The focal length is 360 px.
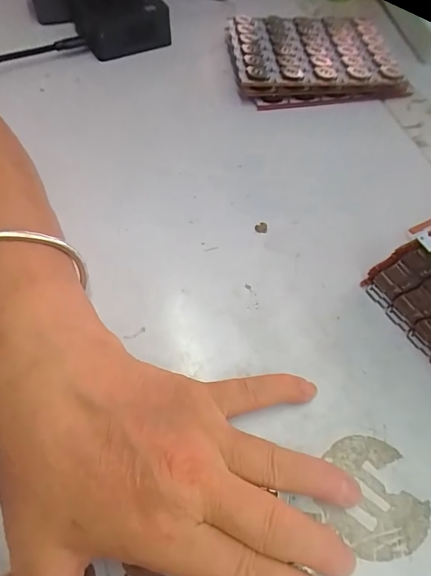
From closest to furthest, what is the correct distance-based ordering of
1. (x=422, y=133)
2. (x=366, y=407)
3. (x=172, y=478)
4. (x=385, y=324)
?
(x=172, y=478) < (x=366, y=407) < (x=385, y=324) < (x=422, y=133)

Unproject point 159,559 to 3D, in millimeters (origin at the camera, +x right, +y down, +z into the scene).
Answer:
(-20, 98, 132)

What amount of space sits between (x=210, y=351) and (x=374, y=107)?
26.7 cm

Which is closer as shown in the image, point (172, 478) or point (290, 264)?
point (172, 478)

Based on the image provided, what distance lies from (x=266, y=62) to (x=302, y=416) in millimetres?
299

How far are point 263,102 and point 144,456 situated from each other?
0.296 metres

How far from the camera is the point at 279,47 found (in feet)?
1.101

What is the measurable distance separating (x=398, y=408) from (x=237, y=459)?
0.099 m

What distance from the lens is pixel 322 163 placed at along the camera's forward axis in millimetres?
291

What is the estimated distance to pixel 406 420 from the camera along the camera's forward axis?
0.196 metres

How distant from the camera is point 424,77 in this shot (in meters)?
0.338

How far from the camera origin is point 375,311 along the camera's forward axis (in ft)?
0.749

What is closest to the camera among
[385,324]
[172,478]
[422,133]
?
[172,478]

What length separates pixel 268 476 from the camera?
0.161 m

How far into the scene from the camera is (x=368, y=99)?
32.9cm

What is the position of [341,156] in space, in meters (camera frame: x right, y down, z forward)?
(0.102, -0.106, 0.294)

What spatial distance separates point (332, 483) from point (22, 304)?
0.522ft

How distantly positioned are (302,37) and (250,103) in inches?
3.83

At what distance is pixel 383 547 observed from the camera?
16.9cm

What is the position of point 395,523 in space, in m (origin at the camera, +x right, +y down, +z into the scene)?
(0.086, 0.112, 0.174)

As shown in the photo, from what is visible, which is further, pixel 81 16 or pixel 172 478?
pixel 81 16

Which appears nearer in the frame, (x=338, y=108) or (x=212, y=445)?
(x=212, y=445)

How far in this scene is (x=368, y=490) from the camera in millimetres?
180
